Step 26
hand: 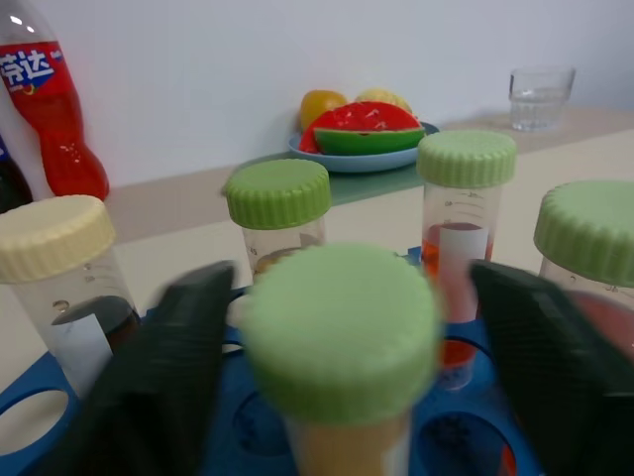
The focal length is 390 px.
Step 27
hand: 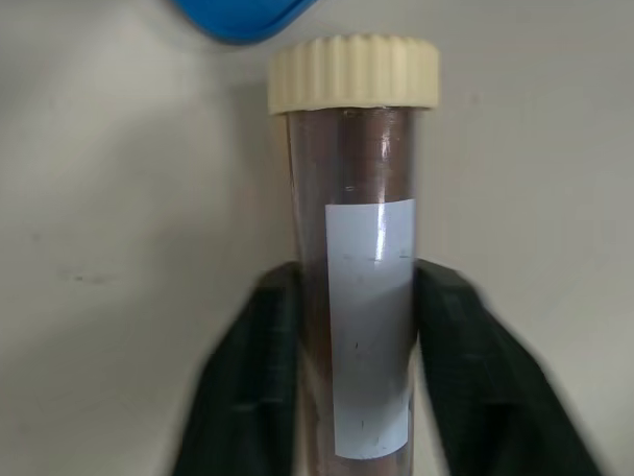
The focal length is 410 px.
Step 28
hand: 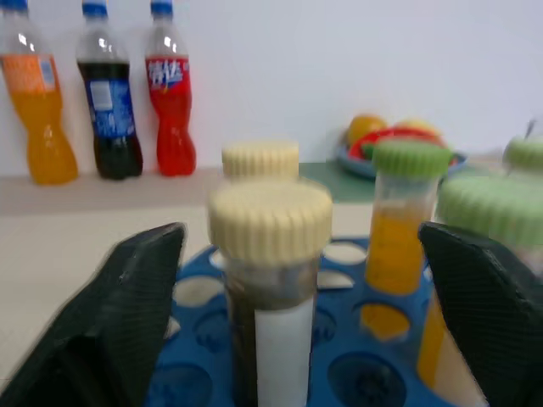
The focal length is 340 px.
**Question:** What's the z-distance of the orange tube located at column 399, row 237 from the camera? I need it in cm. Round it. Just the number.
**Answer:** 17

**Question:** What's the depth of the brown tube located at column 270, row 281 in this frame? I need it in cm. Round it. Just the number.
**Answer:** 9

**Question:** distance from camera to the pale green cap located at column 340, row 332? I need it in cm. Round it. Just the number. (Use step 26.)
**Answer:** 6

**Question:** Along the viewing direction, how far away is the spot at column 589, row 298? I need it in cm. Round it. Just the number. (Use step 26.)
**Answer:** 9

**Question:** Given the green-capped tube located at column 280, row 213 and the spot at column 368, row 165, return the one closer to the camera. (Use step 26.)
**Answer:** green-capped tube located at column 280, row 213

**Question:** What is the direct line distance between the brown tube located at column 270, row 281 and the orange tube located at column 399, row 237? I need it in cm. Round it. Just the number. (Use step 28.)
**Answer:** 10

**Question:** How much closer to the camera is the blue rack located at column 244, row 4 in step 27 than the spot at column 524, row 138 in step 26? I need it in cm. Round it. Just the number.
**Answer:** 45

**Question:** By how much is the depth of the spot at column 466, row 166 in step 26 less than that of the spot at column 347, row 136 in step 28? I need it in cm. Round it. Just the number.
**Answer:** 45

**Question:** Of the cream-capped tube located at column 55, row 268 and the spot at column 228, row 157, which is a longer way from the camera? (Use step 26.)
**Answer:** spot at column 228, row 157

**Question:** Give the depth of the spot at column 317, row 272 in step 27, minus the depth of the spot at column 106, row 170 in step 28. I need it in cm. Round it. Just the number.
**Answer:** -42

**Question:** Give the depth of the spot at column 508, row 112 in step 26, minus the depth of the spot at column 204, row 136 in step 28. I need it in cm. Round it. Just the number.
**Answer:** 11

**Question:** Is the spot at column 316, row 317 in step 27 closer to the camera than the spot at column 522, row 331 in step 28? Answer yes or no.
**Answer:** No.

